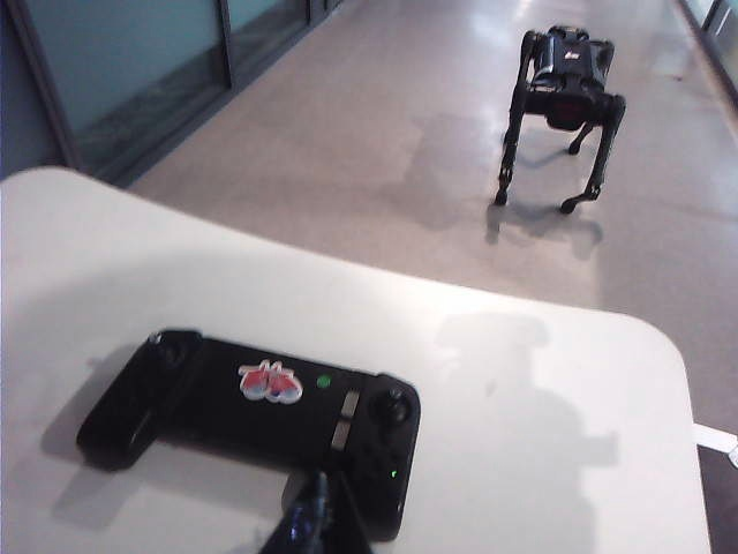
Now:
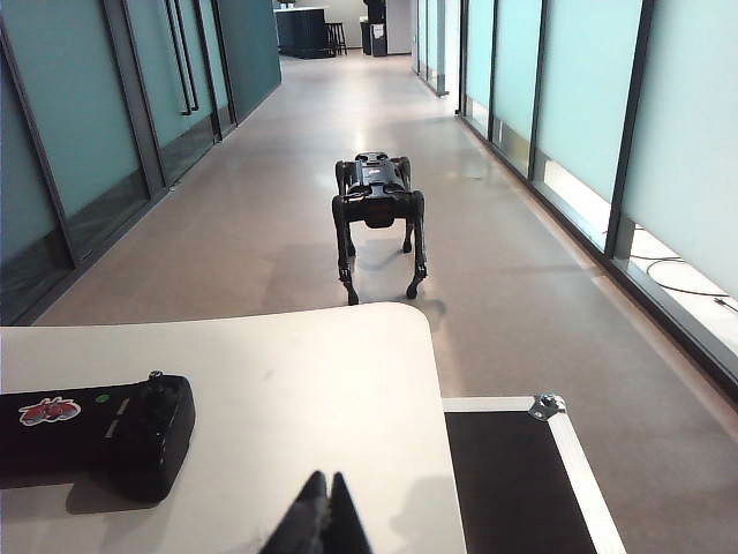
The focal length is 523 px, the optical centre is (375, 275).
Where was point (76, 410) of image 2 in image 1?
[297, 391]
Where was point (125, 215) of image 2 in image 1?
[283, 36]
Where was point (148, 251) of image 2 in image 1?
[300, 84]
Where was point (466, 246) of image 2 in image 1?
[642, 164]
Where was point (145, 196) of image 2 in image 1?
[305, 17]
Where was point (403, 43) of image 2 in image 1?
out of view
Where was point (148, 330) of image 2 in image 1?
[353, 274]
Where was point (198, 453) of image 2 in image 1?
[417, 481]
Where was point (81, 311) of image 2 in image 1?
[232, 136]
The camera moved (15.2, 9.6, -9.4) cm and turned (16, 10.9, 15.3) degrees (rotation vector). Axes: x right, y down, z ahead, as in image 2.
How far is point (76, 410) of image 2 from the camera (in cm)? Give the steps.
Same point in image 1: (297, 391)
Lens distortion: small
Corrected for the turn = (297, 391) rotated by (-16, -10.9, -15.3) degrees = (237, 602)
Shift in y = 602 - 410 = 192 px
Pixels from centre = 602 - 275 = 327 px
Depth = (focal length · move down - pixels from centre · move ahead) / shift = (523 · 9.6 - 327 · (-9.4)) / 192 = (5020.8 - (-3073.8)) / 192 = 8094.6 / 192 = 42.2 cm
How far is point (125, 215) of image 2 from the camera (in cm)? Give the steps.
Same point in image 1: (283, 36)
Lens distortion: small
Corrected for the turn = (283, 36) rotated by (-16, -10.9, -15.3) degrees = (146, 230)
Shift in x = 146 - 125 = 21 px
Pixels from centre = 146 - 375 = -229 px
Depth = (focal length · move right - pixels from centre · move ahead) / shift = (523 · 15.2 - (-229) · (-9.4)) / 21 = (7949.6 - 2152.6) / 21 = 5797 / 21 = 276.0 cm
